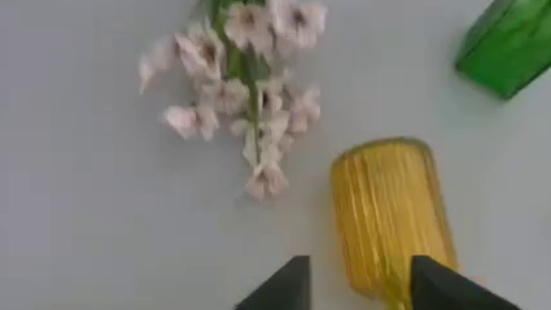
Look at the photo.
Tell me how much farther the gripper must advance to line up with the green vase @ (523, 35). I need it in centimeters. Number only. 19.6
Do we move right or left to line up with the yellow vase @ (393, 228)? right
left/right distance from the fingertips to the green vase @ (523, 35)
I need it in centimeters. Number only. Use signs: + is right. 12.0
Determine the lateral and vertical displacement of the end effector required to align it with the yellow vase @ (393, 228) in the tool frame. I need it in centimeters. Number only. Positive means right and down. 2.5, 3.2
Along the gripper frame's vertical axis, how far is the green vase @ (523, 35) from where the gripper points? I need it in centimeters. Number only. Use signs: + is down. -6.1
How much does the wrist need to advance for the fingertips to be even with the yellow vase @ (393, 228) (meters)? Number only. 0.098
